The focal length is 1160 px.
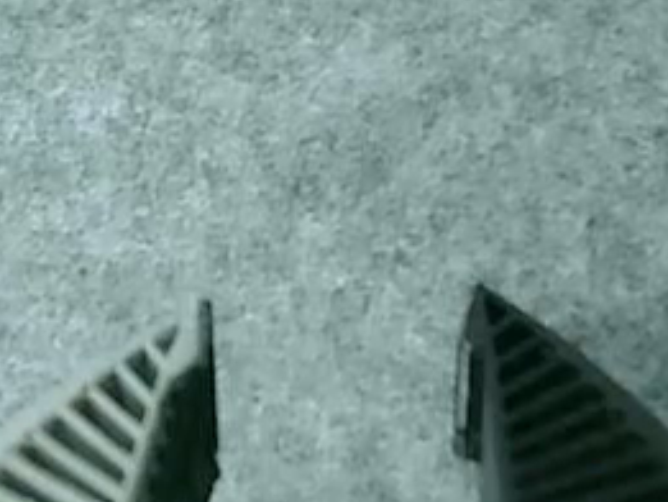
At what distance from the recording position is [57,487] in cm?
10.0

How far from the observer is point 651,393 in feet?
0.535

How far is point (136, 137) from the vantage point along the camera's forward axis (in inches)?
7.74

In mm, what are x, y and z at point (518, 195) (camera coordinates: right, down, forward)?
(27, -8, 174)

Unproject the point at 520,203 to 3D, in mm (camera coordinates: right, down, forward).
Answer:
(28, -7, 173)

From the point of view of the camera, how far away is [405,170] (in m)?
0.180

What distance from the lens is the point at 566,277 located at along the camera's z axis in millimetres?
169

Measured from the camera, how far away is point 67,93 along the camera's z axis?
0.668 ft

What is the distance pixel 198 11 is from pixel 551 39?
0.202ft

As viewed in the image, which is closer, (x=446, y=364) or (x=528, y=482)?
(x=528, y=482)

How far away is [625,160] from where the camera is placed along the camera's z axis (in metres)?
0.170

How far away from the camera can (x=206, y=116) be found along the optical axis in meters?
0.193

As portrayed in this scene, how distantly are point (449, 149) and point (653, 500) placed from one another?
0.306 feet

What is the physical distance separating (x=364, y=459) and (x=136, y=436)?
0.230 feet

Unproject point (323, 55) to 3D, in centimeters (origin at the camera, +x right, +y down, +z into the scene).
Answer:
(-0.2, -3.2, 18.9)

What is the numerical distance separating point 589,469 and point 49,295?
0.121m

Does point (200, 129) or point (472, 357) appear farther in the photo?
point (200, 129)

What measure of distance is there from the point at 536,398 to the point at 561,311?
6.4 centimetres

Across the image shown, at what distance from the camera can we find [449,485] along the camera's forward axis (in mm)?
168

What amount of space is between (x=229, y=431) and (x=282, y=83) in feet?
0.184

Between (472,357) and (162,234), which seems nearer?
(472,357)
